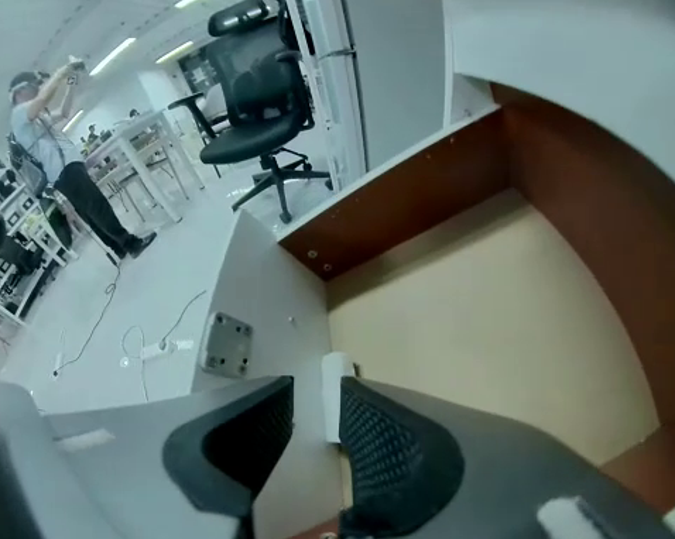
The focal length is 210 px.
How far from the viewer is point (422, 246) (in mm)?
254

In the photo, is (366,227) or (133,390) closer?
(366,227)

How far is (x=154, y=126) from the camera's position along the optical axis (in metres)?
1.155

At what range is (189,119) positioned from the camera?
2.120m

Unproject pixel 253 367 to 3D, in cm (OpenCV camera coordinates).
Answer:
(-6.4, 7.7, 14.9)

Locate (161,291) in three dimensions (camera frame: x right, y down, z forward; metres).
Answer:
(-0.966, 0.119, 0.950)

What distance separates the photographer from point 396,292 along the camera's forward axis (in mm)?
247

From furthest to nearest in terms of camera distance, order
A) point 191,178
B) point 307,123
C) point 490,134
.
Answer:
point 191,178, point 307,123, point 490,134

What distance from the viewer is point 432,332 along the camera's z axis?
8.02 inches

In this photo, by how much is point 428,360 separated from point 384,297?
0.088 metres

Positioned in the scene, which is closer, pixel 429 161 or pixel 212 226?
pixel 429 161

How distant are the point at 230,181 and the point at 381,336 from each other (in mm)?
1924

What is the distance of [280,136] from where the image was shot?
0.799 metres

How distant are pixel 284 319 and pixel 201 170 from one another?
2664mm

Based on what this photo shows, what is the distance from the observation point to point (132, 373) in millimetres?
656

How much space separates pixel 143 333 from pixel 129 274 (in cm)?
66.6

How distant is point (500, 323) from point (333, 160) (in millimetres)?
1093

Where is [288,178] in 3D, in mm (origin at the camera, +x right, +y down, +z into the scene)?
(-286, -550, 1200)

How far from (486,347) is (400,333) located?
0.284 ft

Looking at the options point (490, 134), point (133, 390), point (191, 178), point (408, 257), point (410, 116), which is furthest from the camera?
point (191, 178)

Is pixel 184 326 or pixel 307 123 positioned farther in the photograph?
pixel 307 123

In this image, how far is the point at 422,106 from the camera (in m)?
0.459

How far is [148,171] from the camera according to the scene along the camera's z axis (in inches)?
43.29
